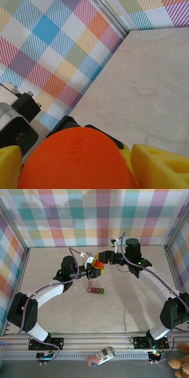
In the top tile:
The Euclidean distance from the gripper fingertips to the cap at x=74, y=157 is 2.6 centimetres.
